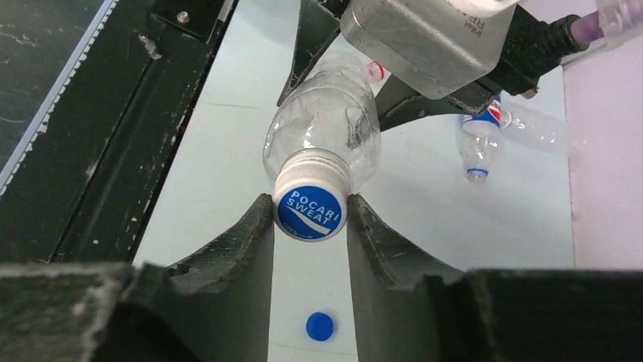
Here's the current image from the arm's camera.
If the gripper traveled in a straight line from the camera to each object, which trip would be shorter, the blue cap at [321, 324] or the white cap at [313, 183]?
Answer: the white cap
For a time-of-flight sensor at the lens, would the blue cap at [321, 324] or the white cap at [313, 183] return its echo earlier? Answer the blue cap at [321, 324] or the white cap at [313, 183].
Answer: the white cap
